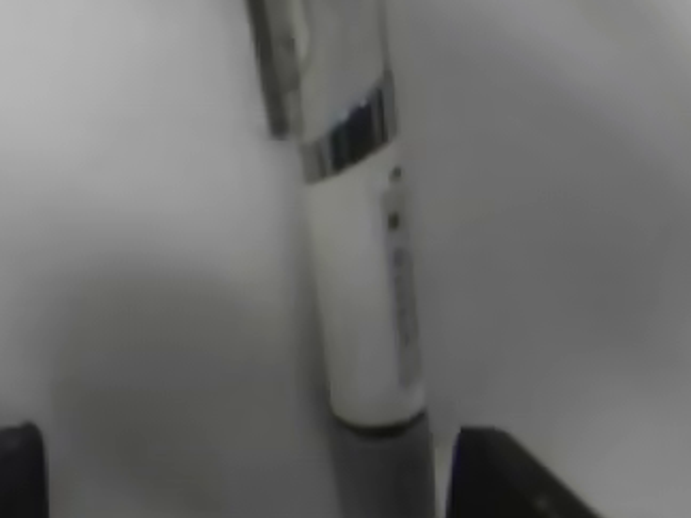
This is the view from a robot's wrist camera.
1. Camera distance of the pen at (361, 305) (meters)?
It's 0.119 m away.
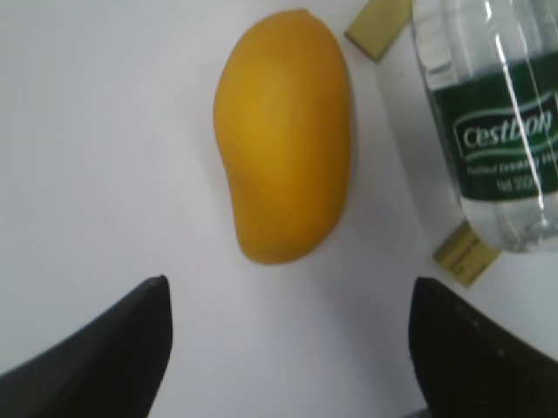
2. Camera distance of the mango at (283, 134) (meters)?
It's 0.177 m away.
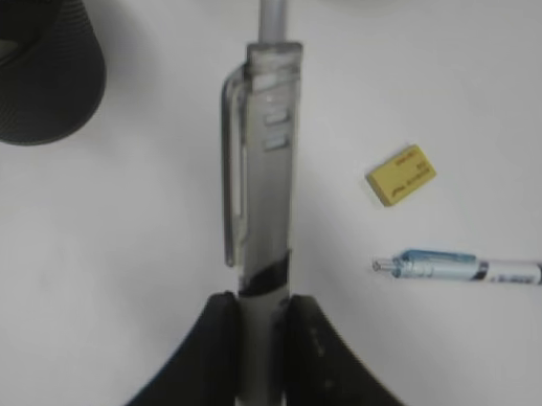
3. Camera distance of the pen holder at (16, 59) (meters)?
It's 0.178 m away.
